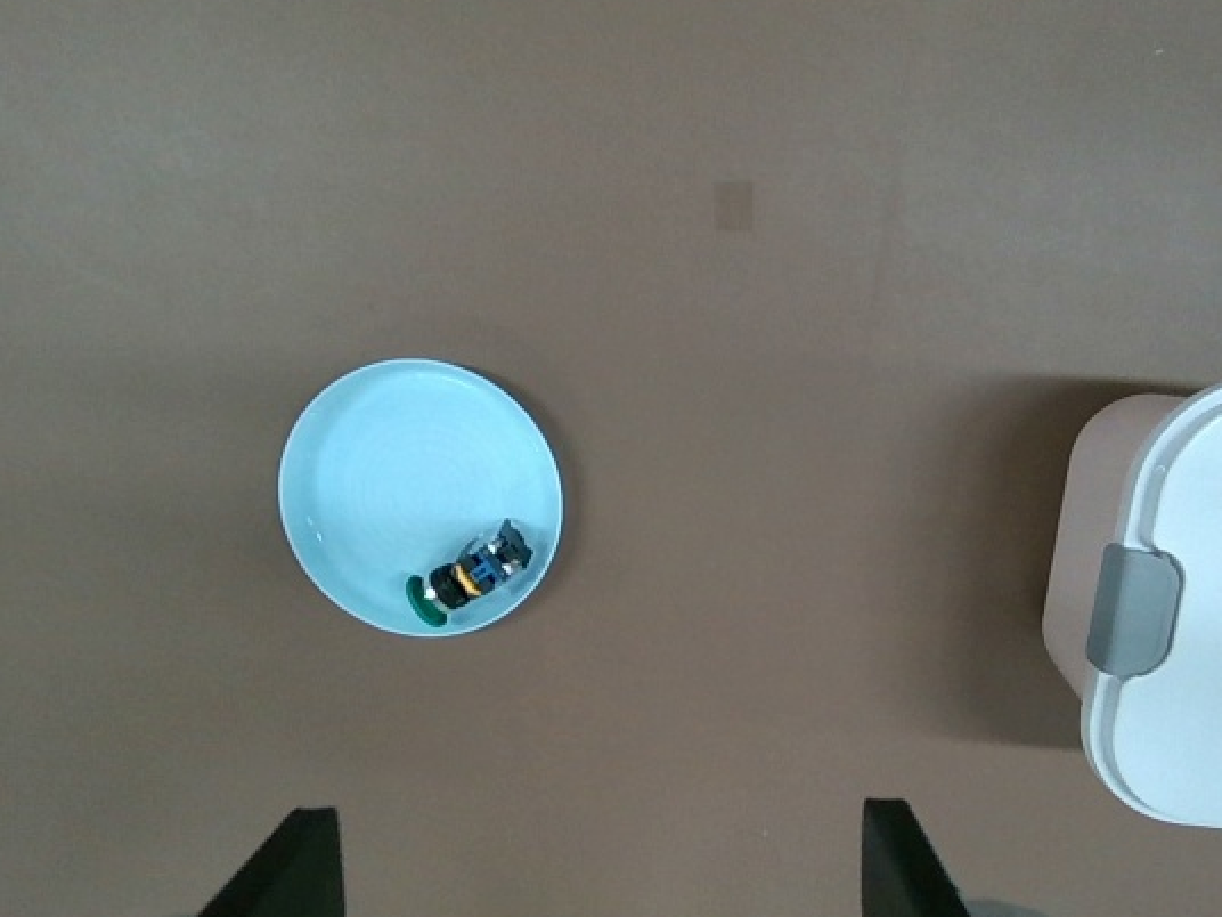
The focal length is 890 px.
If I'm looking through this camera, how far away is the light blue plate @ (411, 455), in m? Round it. 0.58
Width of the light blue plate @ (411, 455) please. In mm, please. 185
